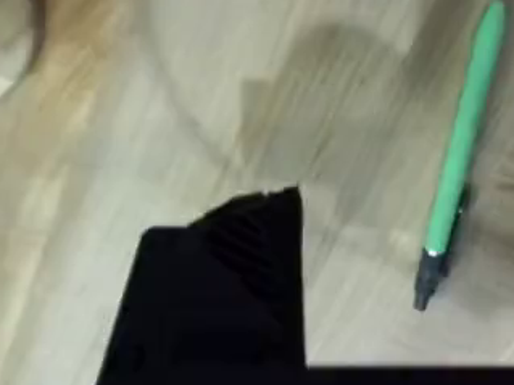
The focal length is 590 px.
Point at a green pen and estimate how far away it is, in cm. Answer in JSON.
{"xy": [447, 208], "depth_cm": 26.1}
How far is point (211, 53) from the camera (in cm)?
26.7
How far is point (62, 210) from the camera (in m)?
0.313
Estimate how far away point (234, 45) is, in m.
0.263
